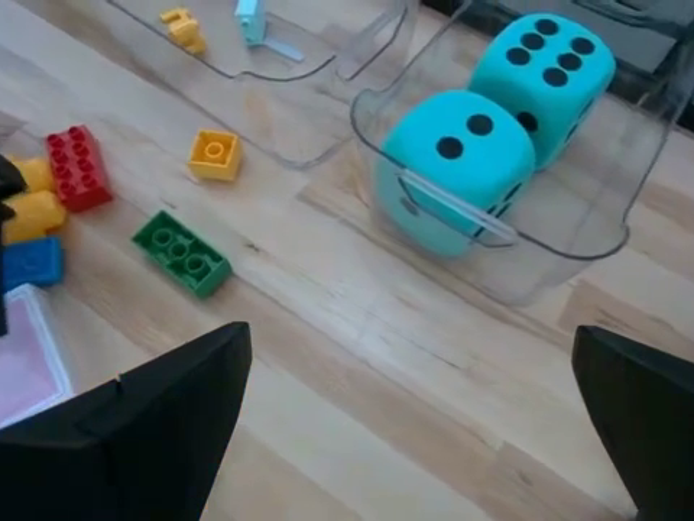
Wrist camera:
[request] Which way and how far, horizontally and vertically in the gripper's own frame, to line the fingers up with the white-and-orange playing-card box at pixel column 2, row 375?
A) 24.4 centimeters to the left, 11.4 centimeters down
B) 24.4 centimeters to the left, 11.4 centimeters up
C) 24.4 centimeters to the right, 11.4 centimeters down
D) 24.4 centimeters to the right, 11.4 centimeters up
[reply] A
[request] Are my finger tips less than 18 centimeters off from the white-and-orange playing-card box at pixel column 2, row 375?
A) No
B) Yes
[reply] A
